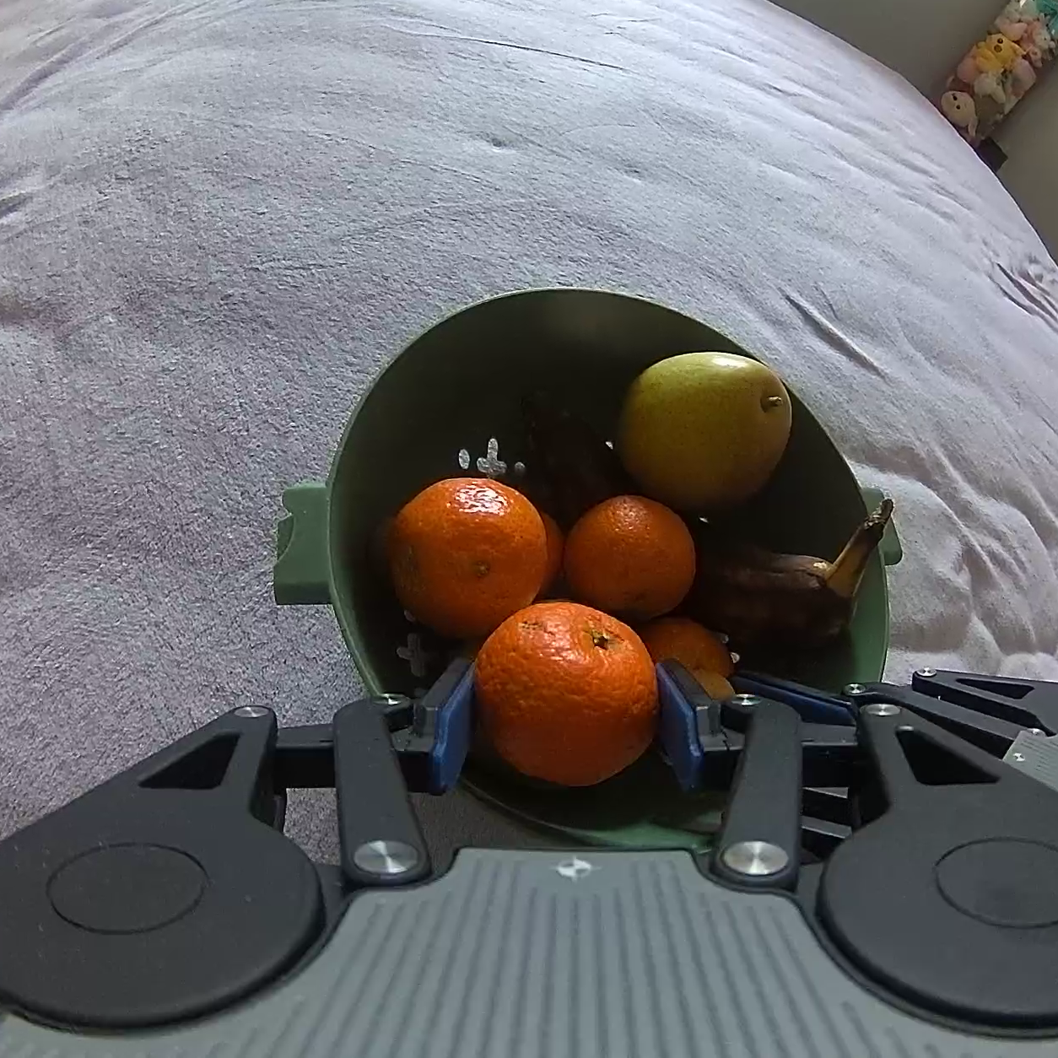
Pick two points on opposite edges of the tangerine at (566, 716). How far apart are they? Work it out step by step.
Actual size ≈ 4.2 cm
Edges: (566, 601), (566, 785)
Apparent size = 785 - 601 = 184 px
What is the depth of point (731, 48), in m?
0.678
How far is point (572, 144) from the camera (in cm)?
40.8
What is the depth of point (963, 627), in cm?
32.2
